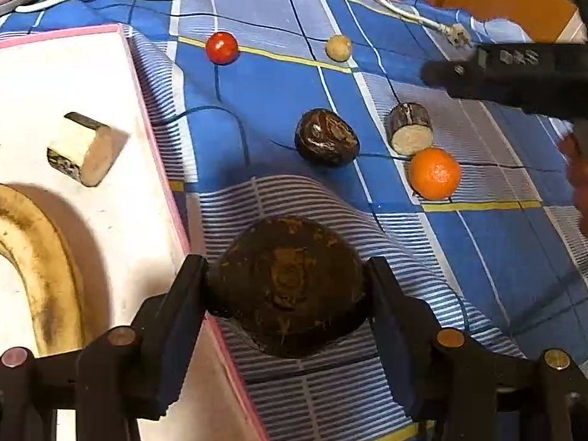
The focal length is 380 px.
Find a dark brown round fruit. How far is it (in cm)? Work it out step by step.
Position in the image: (288, 283)
Edge pixels: (234, 240), (349, 333)
Span in pixels = sqrt((349 - 234)^2 + (333 - 240)^2) = 148 px
True span ≈ 4.2 cm
Depth = focal length * true span / span in pixels = 380 * 4.2 / 148 = 10.8 cm
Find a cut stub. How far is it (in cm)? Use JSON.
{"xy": [81, 148], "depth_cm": 16.5}
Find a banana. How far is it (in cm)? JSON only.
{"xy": [13, 252], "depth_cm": 12.5}
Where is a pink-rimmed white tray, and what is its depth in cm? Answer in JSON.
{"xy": [126, 197], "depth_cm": 18.6}
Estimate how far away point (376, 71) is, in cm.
36.0
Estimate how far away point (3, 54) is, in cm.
20.0
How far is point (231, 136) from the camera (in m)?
0.211
